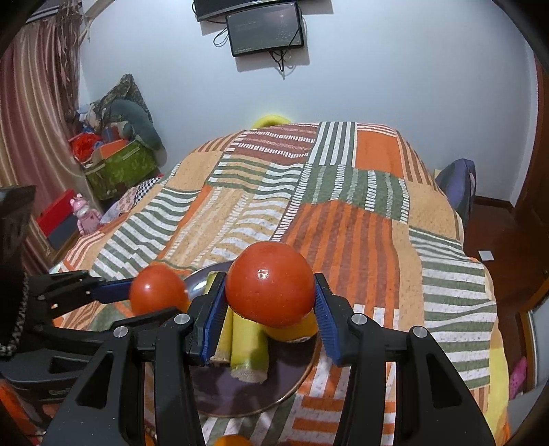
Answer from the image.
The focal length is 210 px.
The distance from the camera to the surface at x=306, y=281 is 93 millimetres.
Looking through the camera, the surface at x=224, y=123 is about 1237 millimetres away.
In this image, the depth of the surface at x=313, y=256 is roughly 279 millimetres.
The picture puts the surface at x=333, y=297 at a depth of 90 millimetres.
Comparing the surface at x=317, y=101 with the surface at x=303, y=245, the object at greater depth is the surface at x=317, y=101.
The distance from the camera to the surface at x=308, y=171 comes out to 422 millimetres.
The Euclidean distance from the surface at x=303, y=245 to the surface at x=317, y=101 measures 1062 millimetres.
